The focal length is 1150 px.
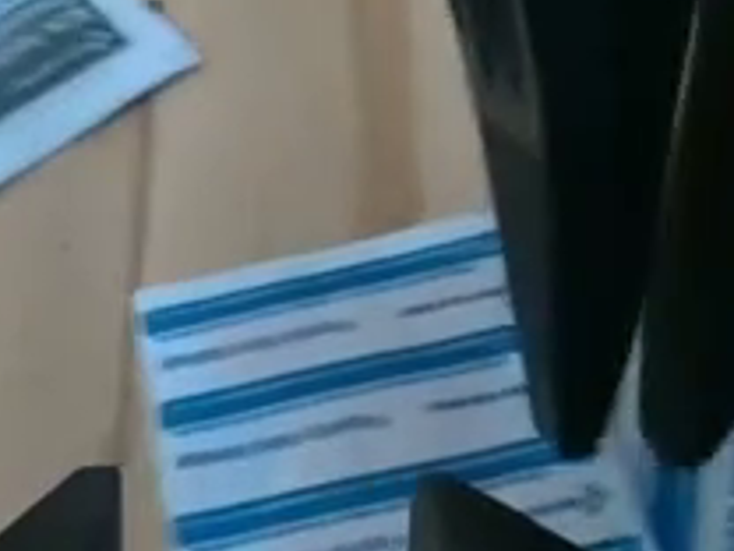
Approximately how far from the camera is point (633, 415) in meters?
0.16

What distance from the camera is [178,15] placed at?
0.670 ft

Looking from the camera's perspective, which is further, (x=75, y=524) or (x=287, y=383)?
(x=287, y=383)

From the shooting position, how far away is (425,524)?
0.10 meters

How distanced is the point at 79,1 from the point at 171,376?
79 millimetres

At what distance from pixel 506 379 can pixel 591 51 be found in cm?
7.2

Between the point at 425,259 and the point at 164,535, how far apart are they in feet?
0.19

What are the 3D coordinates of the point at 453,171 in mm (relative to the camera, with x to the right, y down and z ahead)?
(12, -16, 185)

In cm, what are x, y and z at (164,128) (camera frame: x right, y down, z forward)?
(-3.4, -2.4, 19.0)

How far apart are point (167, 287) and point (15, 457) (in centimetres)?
3.5

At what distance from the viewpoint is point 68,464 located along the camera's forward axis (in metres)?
0.16

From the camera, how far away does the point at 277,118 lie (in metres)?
0.19

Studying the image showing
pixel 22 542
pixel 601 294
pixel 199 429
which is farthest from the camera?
pixel 199 429

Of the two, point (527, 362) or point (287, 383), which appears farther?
point (287, 383)

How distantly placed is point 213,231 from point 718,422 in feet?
0.28

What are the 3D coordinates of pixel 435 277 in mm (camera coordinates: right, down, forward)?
(9, 0, 174)

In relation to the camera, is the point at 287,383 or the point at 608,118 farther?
the point at 287,383

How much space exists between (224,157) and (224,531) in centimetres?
6.4

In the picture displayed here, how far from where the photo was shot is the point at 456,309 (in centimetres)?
17.1

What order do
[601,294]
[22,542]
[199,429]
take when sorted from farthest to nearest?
[199,429]
[601,294]
[22,542]

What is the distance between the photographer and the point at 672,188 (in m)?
0.12

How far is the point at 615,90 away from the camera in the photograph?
10.3cm

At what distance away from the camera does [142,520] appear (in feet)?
0.50
